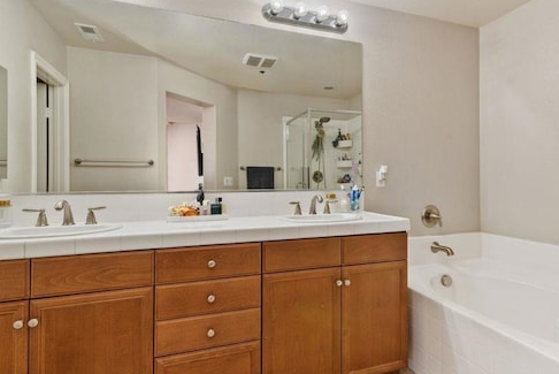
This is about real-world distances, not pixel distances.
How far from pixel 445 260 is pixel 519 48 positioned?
1.62 meters

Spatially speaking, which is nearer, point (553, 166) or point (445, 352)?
point (445, 352)

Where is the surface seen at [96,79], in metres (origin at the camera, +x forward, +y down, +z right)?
(1.91, -0.57, -0.96)

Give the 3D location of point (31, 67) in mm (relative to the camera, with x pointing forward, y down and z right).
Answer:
(1828, -602, -1227)

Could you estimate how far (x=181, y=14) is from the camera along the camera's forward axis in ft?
6.59

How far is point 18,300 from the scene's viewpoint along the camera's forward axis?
135 centimetres

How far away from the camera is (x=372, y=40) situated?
7.67 ft

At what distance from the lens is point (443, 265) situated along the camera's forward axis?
7.85ft

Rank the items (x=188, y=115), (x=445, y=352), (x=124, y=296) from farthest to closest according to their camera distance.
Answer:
1. (x=188, y=115)
2. (x=445, y=352)
3. (x=124, y=296)

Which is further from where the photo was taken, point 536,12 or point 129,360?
point 536,12

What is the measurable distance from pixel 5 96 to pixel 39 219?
24.8 inches

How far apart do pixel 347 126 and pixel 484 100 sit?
3.96 feet

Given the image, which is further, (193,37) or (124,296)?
(193,37)

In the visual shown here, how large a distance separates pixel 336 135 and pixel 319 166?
25 cm

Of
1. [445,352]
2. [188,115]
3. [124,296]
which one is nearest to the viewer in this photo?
[124,296]

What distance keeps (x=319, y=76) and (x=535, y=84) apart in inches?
58.4

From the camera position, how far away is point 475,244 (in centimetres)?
257

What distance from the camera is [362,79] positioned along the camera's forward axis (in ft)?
7.59

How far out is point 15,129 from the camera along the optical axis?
182cm

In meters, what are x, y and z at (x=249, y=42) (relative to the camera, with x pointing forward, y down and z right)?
(2.14, -0.91, -0.18)

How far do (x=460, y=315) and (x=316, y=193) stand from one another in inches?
43.1

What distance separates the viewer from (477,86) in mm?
2572

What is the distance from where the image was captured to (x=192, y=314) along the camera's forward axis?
1.52m
